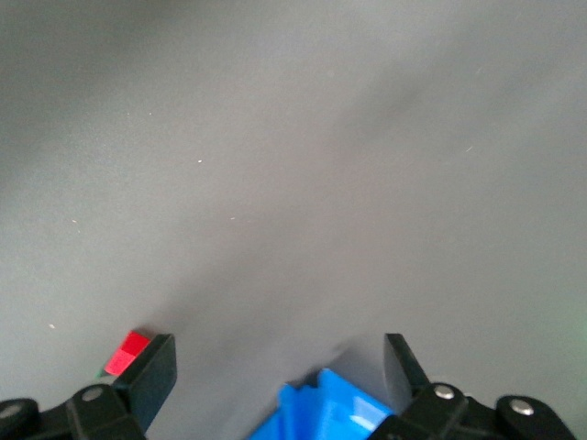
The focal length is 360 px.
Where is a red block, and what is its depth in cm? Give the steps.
Position in the image: (135, 343)
Opposite edges: (112, 374), (141, 334)
Span in the image = sqrt((141 - 112)**2 + (374 - 334)**2) = 49 px
Actual span ~ 5.6 cm
Distance = focal length * actual span / span in the image = 360 * 5.6 / 49 = 41.1 cm
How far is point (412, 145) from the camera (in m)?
0.384
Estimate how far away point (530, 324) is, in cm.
48.6
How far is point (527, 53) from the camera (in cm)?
36.6
